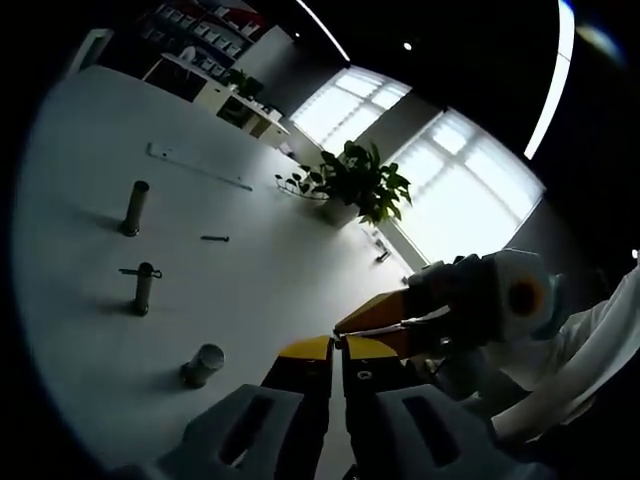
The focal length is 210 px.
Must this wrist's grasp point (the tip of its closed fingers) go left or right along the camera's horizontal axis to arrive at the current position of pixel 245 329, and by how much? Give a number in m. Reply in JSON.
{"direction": "left", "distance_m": 0.108}

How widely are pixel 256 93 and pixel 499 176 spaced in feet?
12.968

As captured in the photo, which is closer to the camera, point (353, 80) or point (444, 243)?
point (444, 243)

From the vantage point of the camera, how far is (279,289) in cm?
32.8

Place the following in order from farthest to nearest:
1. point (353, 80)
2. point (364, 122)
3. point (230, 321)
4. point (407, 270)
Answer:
point (353, 80)
point (364, 122)
point (407, 270)
point (230, 321)

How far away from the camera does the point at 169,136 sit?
34.6 centimetres

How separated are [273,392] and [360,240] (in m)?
1.007

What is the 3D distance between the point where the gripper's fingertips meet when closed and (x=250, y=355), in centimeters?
14.3

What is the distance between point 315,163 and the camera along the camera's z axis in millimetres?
3171

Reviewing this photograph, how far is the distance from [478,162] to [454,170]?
36.1 cm

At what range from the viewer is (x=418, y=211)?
92.60 inches

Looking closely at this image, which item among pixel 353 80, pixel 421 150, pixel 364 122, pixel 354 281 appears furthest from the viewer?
pixel 353 80

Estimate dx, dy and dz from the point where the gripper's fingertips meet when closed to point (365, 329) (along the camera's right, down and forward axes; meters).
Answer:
(0.017, -0.004, 0.011)

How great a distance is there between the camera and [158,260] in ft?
0.595

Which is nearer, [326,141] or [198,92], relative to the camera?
[198,92]

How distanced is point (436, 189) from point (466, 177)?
0.428 meters

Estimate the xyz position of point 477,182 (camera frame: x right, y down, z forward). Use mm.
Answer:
(1711, -727, 2019)

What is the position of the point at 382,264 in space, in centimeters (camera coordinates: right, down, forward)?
(24.6, 10.3, 103.9)

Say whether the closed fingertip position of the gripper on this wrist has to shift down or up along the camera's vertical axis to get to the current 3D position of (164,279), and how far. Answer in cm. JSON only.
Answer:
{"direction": "up", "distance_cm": 2.0}

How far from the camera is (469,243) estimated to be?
201.2cm

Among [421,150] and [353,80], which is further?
[353,80]

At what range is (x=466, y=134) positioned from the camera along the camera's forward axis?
211.3 cm

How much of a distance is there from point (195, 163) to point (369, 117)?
3.264 m

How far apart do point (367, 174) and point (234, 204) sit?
0.553 metres

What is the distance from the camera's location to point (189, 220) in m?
0.265

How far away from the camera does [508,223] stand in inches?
70.82

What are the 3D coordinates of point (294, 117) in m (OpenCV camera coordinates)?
(-0.791, -2.584, 3.743)
